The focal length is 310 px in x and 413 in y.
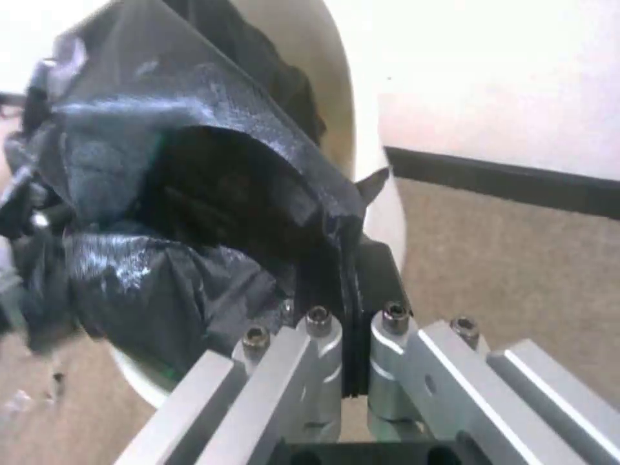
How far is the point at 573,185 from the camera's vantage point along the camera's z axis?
0.447 metres

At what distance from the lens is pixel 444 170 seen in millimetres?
563

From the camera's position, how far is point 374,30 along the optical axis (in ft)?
1.515

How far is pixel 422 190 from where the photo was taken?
59.7 cm

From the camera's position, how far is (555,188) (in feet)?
1.528

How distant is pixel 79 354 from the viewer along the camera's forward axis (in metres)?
0.657

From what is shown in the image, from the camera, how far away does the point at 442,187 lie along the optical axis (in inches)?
22.99
